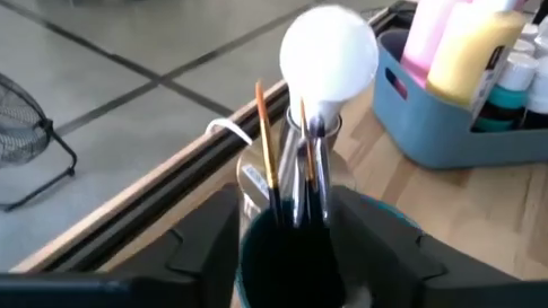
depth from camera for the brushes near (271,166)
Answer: About 150 millimetres.
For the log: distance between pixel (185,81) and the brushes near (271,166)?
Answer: About 2044 millimetres.
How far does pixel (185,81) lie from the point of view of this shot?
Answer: About 2084 millimetres.
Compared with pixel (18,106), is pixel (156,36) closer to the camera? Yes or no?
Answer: No.
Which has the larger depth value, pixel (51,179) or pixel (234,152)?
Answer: Pixel (51,179).
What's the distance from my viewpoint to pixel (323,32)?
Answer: About 205 millimetres.
